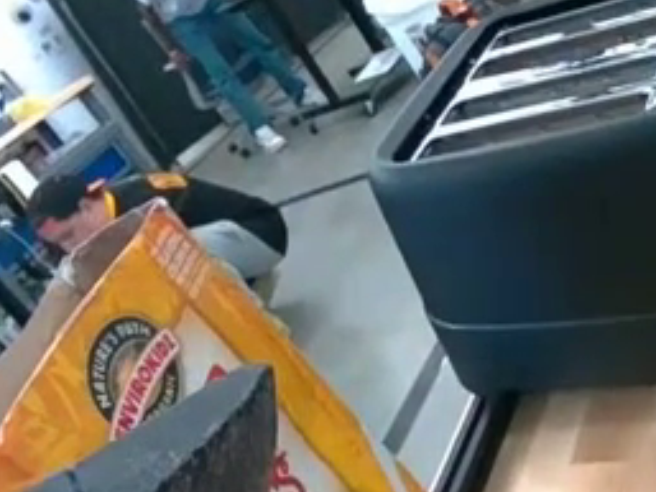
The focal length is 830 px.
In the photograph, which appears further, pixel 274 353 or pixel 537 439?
pixel 537 439

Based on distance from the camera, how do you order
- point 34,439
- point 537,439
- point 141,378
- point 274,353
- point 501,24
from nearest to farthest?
point 34,439
point 141,378
point 274,353
point 537,439
point 501,24

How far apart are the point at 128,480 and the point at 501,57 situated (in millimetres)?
507

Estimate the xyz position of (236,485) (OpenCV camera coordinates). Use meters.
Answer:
(-0.010, 0.026, 0.090)

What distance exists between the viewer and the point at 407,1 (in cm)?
356.7

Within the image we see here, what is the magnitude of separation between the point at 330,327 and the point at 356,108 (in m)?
2.269

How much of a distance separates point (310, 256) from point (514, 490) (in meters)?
3.044

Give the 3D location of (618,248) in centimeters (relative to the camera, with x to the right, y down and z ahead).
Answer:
(14.3, 0.1, 39.4)

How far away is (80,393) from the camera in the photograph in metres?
0.226

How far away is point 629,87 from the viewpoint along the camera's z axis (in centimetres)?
41.5

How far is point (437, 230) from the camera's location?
44.3 cm

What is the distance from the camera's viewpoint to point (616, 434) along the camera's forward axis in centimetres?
45.2

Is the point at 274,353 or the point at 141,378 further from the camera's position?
the point at 274,353

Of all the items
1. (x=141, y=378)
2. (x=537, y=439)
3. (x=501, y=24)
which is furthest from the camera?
(x=501, y=24)

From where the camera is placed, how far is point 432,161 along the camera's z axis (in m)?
0.432

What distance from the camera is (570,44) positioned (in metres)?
0.507

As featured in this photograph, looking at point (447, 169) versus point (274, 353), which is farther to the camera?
point (447, 169)

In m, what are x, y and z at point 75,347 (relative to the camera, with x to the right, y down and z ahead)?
(-0.069, 0.028, 0.235)

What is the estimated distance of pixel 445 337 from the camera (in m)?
0.486

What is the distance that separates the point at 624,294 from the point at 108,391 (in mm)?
273

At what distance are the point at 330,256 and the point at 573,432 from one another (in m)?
2.902

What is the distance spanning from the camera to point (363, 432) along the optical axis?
0.345 meters

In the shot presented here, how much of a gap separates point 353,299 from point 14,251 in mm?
1513
